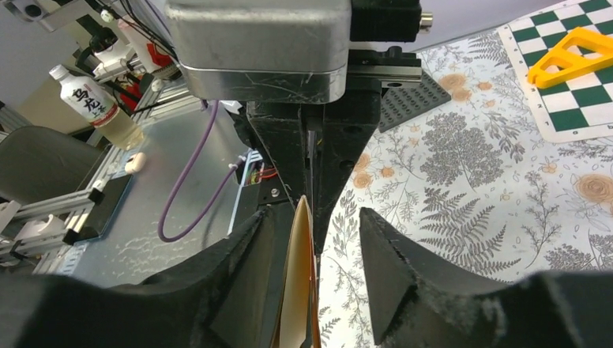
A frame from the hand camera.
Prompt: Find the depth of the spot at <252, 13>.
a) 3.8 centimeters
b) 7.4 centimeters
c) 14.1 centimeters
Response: b

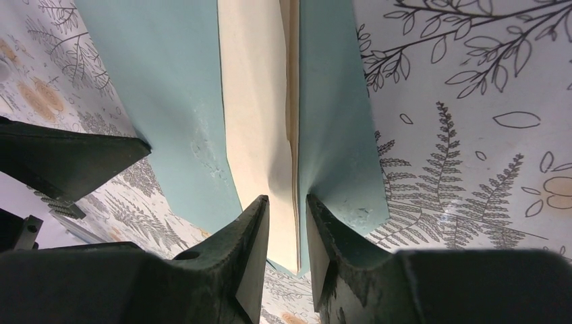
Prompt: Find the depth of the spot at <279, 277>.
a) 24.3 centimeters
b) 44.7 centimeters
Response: a

